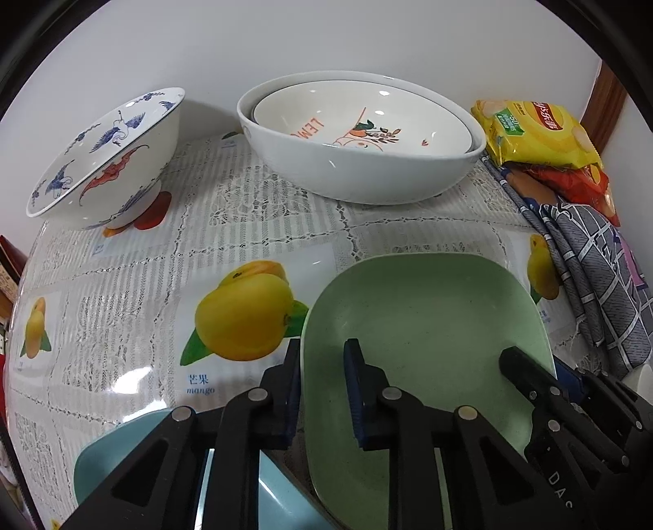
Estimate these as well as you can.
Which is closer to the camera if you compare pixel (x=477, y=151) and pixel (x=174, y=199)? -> pixel (x=477, y=151)
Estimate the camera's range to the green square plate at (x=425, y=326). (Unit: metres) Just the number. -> 0.130
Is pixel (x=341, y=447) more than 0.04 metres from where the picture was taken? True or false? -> True
